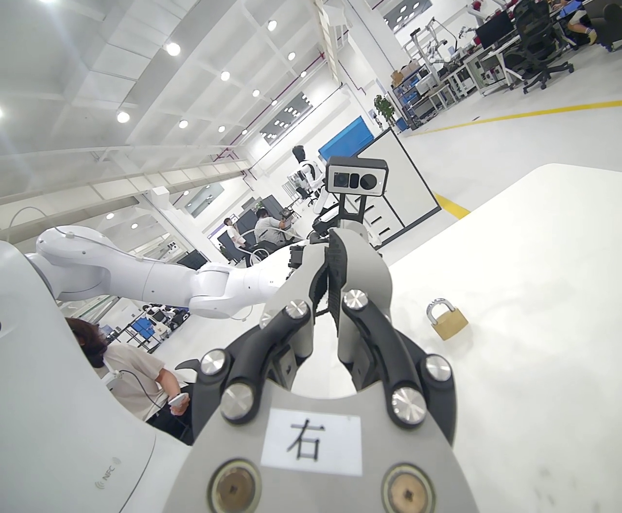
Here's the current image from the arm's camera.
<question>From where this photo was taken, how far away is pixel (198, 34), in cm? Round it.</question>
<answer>Roughly 302cm</answer>
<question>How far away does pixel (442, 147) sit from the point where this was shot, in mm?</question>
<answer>Roughly 3584mm</answer>
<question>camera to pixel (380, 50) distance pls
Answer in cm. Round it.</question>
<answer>Roughly 420cm</answer>
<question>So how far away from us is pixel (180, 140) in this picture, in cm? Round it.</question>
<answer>Roughly 482cm</answer>
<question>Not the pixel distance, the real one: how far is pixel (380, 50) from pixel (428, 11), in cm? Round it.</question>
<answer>Roughly 184cm</answer>
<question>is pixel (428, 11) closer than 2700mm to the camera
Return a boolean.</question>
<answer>False</answer>
